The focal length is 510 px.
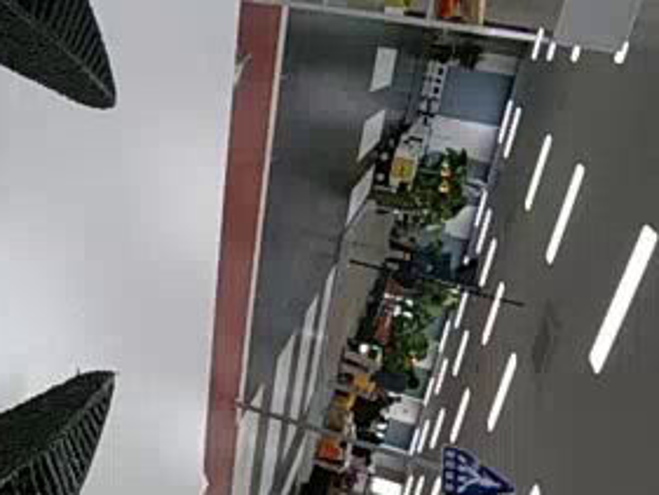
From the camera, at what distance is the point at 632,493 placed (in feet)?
11.193

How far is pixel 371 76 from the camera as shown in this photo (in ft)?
20.252

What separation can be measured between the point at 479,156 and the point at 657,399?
935.6 cm

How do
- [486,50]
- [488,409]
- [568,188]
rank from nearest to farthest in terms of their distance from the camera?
[568,188]
[488,409]
[486,50]

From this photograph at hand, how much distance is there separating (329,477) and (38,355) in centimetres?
922.0

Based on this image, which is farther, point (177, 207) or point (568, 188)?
point (568, 188)

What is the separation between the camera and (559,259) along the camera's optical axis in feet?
20.148

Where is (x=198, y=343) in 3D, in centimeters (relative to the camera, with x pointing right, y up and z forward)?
(-15.3, -11.2, 59.1)

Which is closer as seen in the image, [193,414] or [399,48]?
[193,414]

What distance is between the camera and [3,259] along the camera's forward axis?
27.7 centimetres

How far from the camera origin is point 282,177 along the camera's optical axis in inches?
143.66

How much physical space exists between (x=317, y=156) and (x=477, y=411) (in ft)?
19.415

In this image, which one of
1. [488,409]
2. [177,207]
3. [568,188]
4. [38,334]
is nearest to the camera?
[38,334]

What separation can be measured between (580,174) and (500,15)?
466.4cm

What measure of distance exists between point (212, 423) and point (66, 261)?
332.9 cm

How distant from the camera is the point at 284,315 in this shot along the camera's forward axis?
4633mm

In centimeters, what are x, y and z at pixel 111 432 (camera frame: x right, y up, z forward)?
(-19.1, -16.2, 44.0)

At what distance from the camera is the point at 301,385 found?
20.013 ft

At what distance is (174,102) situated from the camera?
410 mm

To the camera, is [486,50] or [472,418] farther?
[486,50]

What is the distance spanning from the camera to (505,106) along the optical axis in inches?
470.58

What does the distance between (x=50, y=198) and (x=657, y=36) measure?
2.451 metres

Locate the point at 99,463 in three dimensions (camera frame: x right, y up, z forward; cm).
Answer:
(-20.0, -18.7, 43.7)
